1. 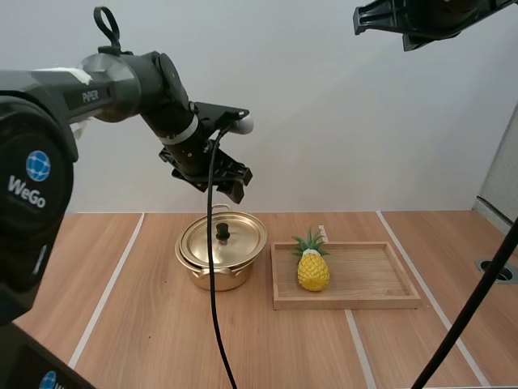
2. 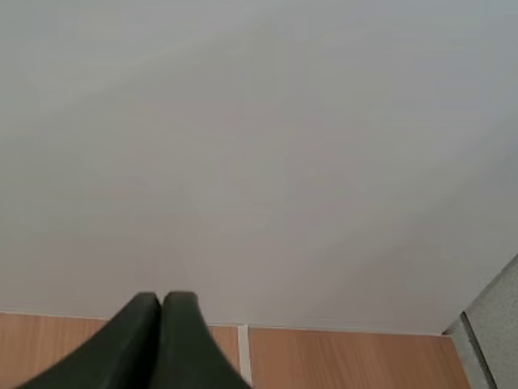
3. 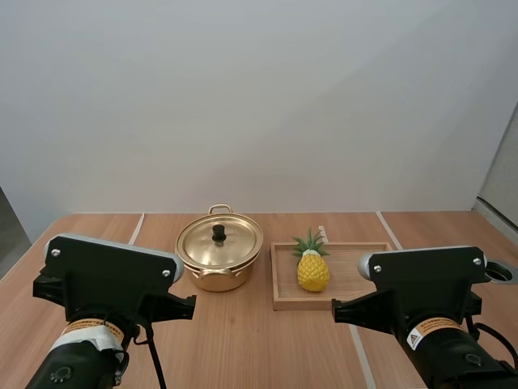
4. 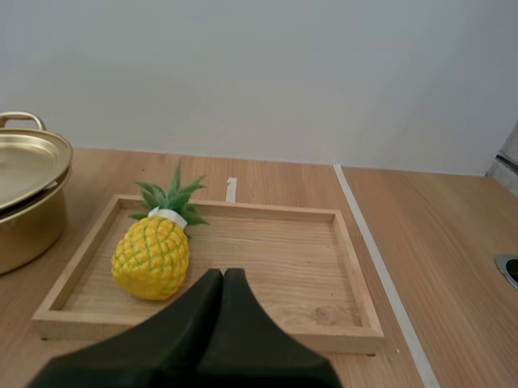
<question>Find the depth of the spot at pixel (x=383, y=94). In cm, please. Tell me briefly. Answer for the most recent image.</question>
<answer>Roughly 44.2 cm.</answer>
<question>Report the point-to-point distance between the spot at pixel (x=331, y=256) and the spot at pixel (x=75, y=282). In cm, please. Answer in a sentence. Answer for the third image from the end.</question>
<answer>I get 25.9 cm.</answer>
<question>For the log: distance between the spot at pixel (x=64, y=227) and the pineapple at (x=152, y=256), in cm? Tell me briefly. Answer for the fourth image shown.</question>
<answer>15.6 cm or so.</answer>
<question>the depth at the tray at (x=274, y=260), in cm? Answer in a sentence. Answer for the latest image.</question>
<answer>I'd estimate 31.5 cm.</answer>
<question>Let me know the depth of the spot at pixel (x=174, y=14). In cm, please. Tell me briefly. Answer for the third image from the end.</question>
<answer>About 31.8 cm.</answer>
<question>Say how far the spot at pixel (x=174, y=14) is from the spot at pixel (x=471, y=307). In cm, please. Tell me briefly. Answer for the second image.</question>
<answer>Just about 50.5 cm.</answer>
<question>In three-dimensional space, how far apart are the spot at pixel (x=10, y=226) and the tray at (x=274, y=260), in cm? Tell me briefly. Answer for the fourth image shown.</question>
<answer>22.9 cm or so.</answer>
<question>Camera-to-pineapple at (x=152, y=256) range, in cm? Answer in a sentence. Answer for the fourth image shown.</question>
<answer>The camera is 23.4 cm from the pineapple at (x=152, y=256).</answer>
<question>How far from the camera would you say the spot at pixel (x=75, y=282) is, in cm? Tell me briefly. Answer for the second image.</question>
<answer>52.4 cm or so.</answer>
